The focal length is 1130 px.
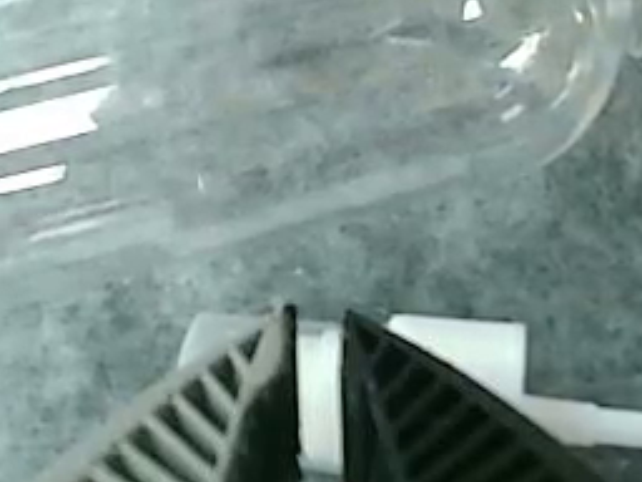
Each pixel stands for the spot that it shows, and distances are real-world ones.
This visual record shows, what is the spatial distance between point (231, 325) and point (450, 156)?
35 millimetres

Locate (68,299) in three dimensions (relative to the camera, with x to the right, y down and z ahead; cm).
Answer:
(-3.3, 0.8, 15.0)

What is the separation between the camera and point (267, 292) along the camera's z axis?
0.146 meters

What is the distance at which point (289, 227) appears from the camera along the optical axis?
0.480 feet

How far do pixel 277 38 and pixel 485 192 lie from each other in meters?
0.034

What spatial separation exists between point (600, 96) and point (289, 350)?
5.2 centimetres

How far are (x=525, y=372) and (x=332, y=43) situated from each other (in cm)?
4.9

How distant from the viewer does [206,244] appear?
148mm

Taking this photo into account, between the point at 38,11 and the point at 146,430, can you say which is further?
the point at 38,11

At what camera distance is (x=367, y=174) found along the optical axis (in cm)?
14.5

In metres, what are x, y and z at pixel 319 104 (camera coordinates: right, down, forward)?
(0.000, -0.018, 0.148)

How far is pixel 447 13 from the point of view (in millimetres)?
146

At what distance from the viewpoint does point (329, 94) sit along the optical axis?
14.8cm

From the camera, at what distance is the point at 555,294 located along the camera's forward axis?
5.49 inches

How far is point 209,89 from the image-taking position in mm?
150

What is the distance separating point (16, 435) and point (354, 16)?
2.73 inches

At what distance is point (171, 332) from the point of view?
0.483 feet

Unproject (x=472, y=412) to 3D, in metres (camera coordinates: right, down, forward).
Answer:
(0.015, 0.017, 0.113)
